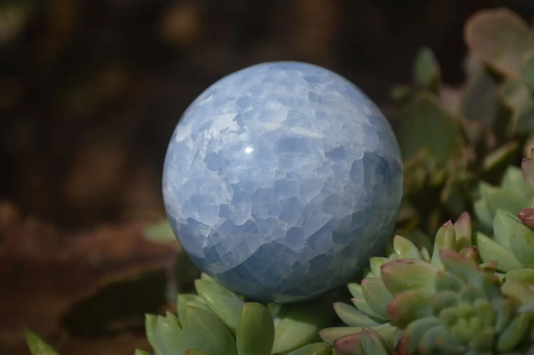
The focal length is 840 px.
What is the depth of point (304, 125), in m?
0.22
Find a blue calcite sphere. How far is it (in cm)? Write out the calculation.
Position in the image: (282, 181)
Opposite edges: (197, 264), (368, 98)
Size in the image = √((368 - 197)² + (264 - 98)²) = 238 px
Physical size ≈ 6.5 cm
Distance = focal length · physical size / size in the image = 840 · 6.5 / 238 = 22.9 cm
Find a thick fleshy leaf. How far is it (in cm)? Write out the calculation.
Position in the image: (352, 330)
Opposite edges: (319, 334), (396, 330)
Size in the image = √((396 - 319)² + (334 - 330)²) = 77 px
Physical size ≈ 2.0 cm
Distance = focal length · physical size / size in the image = 840 · 2.0 / 77 = 21.8 cm
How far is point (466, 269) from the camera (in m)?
0.20
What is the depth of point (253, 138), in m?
0.22
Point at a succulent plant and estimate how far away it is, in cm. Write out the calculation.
Position in the image: (399, 280)
Opposite edges: (322, 337), (470, 225)
Size in the image = √((470 - 322)² + (337 - 225)²) = 186 px
Physical size ≈ 4.8 cm
Distance = focal length · physical size / size in the image = 840 · 4.8 / 186 = 21.7 cm
